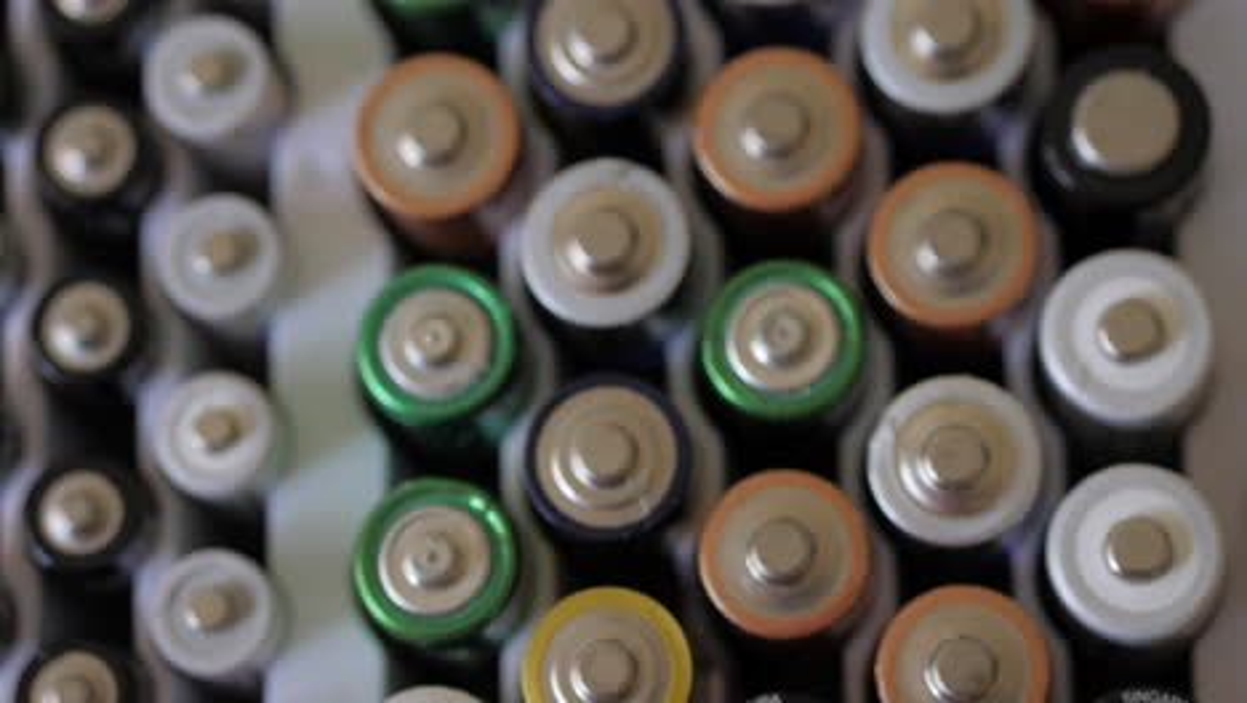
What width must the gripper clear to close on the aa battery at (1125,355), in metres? 0.014
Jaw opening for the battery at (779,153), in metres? 0.014
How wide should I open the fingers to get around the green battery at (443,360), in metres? 0.014
